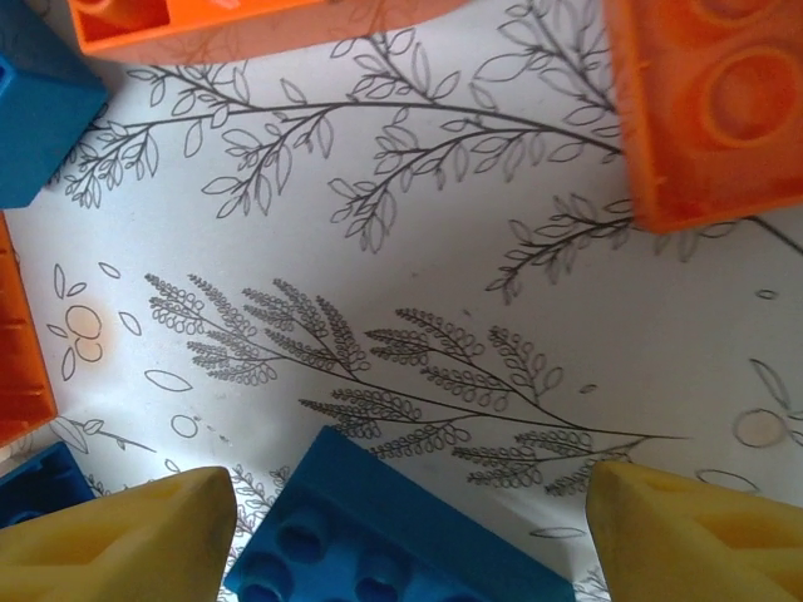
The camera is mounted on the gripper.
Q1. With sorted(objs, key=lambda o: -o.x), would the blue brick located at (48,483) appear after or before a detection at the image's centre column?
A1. after

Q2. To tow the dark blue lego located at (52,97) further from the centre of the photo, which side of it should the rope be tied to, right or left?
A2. left

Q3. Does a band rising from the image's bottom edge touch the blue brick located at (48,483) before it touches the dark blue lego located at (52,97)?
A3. yes

